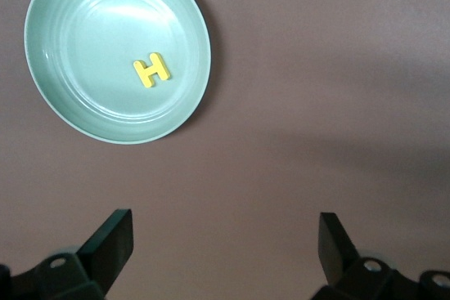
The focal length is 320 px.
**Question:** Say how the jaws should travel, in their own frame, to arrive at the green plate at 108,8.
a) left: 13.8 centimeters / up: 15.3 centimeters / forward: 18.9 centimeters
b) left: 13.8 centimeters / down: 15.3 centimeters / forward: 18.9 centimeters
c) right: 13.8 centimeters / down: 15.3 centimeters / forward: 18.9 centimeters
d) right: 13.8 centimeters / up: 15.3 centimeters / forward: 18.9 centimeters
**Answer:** a

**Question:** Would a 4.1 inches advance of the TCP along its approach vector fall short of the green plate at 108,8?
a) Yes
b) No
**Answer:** a

